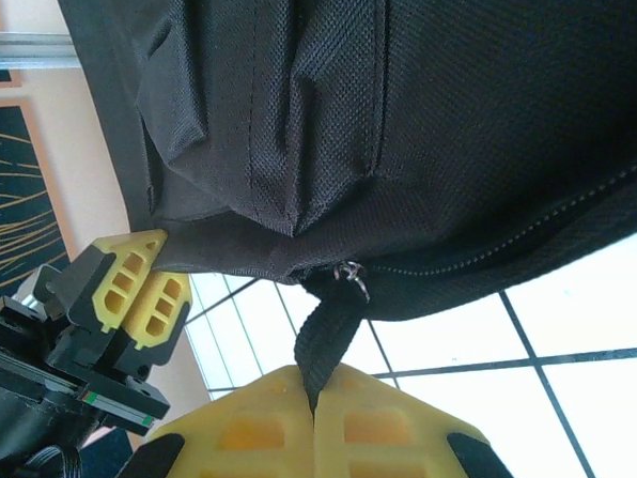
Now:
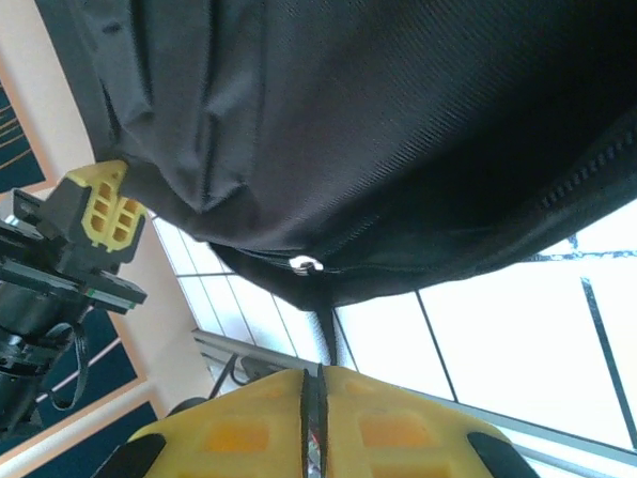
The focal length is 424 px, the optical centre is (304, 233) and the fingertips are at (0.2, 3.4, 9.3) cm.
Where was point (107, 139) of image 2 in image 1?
[146, 205]
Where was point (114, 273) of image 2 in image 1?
[142, 379]
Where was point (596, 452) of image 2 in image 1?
out of view
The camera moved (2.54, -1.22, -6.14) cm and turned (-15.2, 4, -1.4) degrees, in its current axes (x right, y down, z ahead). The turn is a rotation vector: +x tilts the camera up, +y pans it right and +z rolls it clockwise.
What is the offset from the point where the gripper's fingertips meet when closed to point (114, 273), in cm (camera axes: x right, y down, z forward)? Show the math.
Same point in image 1: (142, 379)
Lens distortion: small, but there's too little parallax to triangulate reliably
Depth by eye ~ 30.0 cm
Right of the camera = (x - centre x) * depth / focal length = (114 - 304) * 30.0 / 424 = -13.4 cm
Down from the camera = (y - centre y) * depth / focal length = (273 - 233) * 30.0 / 424 = 2.8 cm
From the fingertips = (right, down, depth) - fingertips = (-13.4, 2.8, 30.0) - (0.2, 3.4, 9.3) = (-13.6, -0.6, 20.7) cm
If I closed now, would that point be between the fingertips? no
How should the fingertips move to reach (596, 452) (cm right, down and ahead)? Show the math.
Same point in image 1: out of view, so can't triangulate
Depth by eye ~ 20.7 cm
Right of the camera ~ 14.5 cm
Down from the camera ~ 10.9 cm
From the fingertips = (right, down, depth) - fingertips = (14.5, 10.9, 20.7) - (0.2, 3.4, 9.3) = (14.3, 7.5, 11.4) cm
If I closed now, would that point be between the fingertips? no
